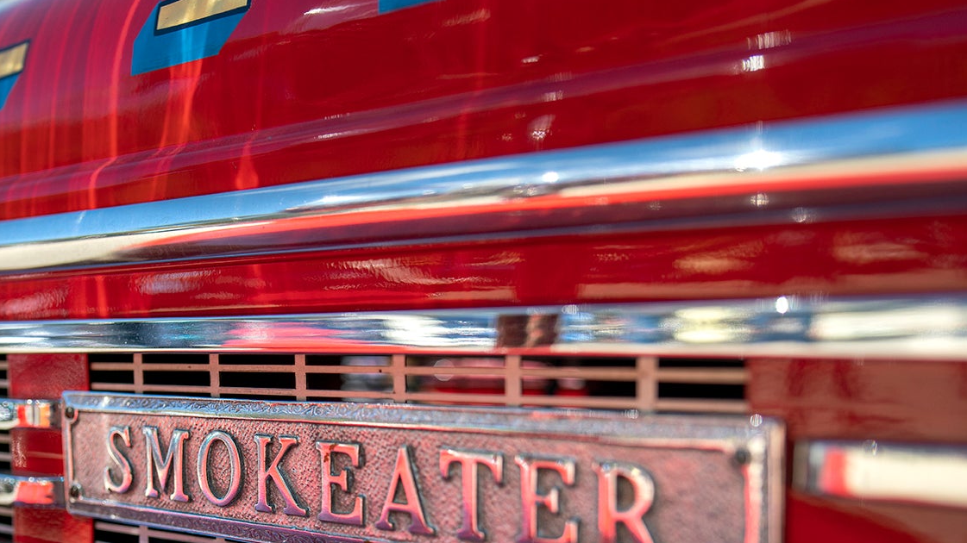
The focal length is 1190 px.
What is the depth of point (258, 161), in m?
0.470
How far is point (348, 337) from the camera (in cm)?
44.0
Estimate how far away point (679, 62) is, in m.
0.369
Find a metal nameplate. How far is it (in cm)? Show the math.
Location: (449, 486)
Endpoints: (70, 455), (778, 517)
Size in pixels = sqrt((778 - 70)**2 + (517 - 455)**2) = 711 px
Real size ~ 24.3 cm
Depth = focal length * real size / size in pixels = 1190 * 24.3 / 711 = 40.7 cm
